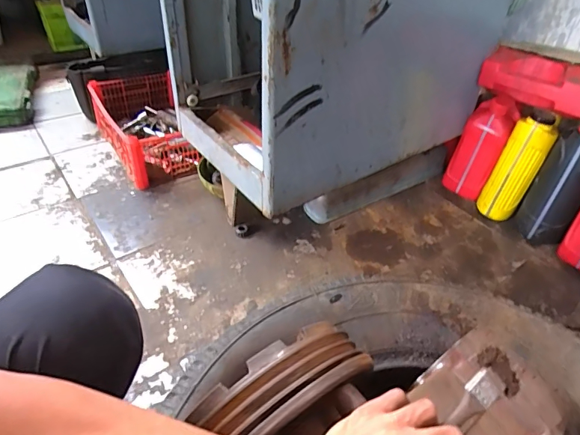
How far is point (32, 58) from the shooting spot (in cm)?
166.8

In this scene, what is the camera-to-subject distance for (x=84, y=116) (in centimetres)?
136.5

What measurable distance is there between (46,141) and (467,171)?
4.055 feet

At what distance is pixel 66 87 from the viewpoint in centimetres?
152.9

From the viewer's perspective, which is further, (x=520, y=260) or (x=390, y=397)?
(x=520, y=260)

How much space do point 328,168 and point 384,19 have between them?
0.926 feet

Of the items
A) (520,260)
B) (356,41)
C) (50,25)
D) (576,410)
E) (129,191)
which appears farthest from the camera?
(50,25)

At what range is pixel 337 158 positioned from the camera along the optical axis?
813 millimetres

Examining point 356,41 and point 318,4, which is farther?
point 356,41

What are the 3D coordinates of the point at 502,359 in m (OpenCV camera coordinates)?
(0.182, 0.121, 0.359)

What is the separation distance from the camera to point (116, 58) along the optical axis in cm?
132.9

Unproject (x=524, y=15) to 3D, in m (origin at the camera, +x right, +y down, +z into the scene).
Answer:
(0.593, -0.511, 1.018)

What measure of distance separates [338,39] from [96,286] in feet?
1.667

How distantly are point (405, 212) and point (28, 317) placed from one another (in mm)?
921

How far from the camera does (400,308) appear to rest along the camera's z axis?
0.646m

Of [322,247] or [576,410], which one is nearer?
[576,410]

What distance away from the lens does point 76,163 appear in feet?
3.912

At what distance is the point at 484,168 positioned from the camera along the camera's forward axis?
3.486 ft

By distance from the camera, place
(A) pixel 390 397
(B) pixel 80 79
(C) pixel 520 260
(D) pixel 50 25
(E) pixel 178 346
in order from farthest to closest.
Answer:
1. (D) pixel 50 25
2. (B) pixel 80 79
3. (C) pixel 520 260
4. (E) pixel 178 346
5. (A) pixel 390 397

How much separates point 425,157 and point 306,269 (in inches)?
20.04

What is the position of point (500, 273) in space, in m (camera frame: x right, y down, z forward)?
(0.478, 0.127, 0.943)

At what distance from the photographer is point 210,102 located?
39.62 inches

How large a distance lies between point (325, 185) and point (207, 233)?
0.326 metres
